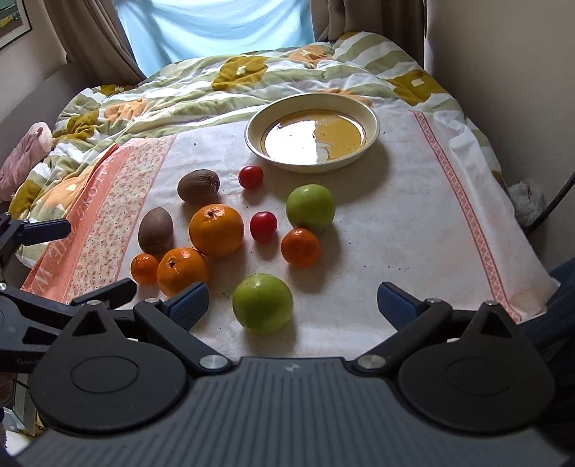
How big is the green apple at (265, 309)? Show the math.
True size ≈ 5.3 cm
Endpoints: (249, 276), (276, 330)
Apparent size = √((276 − 249)² + (330 − 276)²) = 60 px
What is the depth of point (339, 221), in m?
0.308
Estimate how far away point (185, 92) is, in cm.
99.9
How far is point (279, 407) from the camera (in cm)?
4.3
